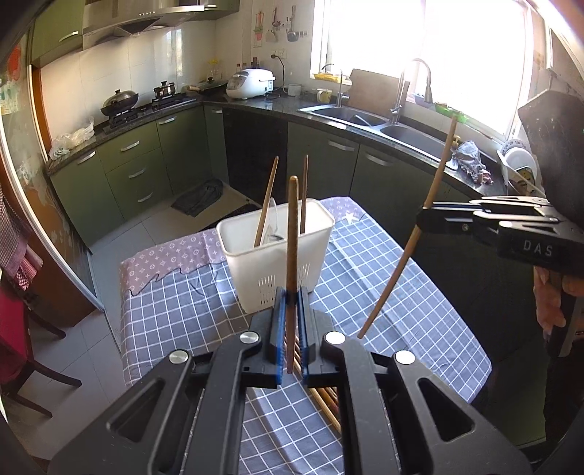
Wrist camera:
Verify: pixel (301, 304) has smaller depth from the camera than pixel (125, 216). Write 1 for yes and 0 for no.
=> 1
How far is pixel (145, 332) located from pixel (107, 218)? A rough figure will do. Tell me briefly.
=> That's roughly 1.5 m.
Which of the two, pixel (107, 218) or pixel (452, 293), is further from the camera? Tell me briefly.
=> My answer is pixel (107, 218).
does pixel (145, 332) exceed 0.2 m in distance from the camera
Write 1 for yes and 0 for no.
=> 1
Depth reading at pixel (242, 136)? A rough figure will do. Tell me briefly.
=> Looks like 1.3 m.
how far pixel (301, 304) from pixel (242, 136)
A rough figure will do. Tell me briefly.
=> Roughly 1.4 m.
